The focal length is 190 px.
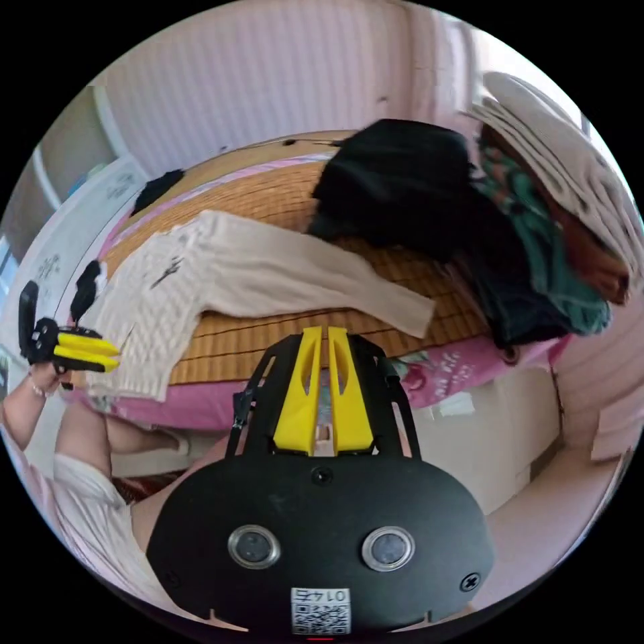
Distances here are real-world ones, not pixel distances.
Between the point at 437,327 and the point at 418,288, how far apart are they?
0.074m

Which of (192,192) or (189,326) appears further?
(192,192)

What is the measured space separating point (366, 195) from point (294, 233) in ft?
0.577

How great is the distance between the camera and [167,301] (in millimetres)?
309

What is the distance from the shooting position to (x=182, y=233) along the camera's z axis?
434 millimetres

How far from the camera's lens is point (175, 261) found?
36.9cm

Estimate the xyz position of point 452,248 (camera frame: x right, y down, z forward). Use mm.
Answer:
(199, -123, 234)

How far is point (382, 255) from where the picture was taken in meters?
0.318

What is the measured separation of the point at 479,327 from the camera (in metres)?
0.242

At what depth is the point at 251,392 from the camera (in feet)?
0.244

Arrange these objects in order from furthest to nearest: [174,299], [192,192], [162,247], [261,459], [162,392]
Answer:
1. [192,192]
2. [162,247]
3. [174,299]
4. [162,392]
5. [261,459]

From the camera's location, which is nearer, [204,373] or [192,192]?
[204,373]

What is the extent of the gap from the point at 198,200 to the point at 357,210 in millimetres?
704

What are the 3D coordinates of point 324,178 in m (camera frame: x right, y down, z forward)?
(0.002, -0.280, 0.286)

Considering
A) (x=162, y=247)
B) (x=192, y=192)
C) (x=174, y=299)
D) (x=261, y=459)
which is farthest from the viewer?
(x=192, y=192)

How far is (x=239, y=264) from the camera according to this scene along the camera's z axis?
33.1 cm

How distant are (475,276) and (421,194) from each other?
153 millimetres

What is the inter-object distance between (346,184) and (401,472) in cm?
35.4

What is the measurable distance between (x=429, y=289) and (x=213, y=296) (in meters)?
0.373

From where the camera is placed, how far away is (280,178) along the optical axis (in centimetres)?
53.2

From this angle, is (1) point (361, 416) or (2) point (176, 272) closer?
(1) point (361, 416)

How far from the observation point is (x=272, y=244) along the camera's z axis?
348mm

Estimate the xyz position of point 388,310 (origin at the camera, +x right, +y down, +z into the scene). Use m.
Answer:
(0.095, -0.025, 0.265)
